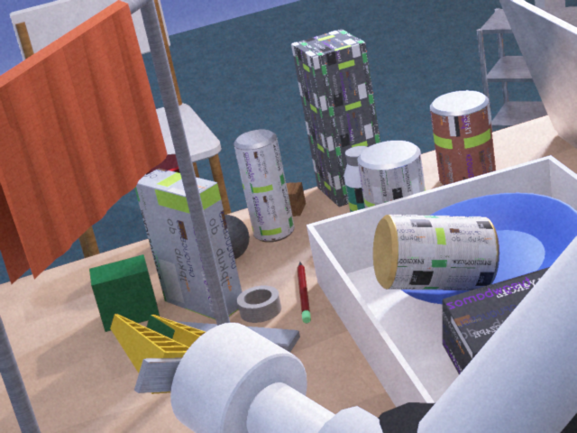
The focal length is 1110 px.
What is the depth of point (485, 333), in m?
1.001
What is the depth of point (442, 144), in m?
1.398
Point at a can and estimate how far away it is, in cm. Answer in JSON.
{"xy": [462, 136], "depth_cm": 137.8}
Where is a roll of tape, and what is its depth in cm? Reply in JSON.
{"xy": [259, 304], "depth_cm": 121.8}
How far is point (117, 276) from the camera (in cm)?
124.1
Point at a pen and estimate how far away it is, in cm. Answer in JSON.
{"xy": [303, 293], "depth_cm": 124.0}
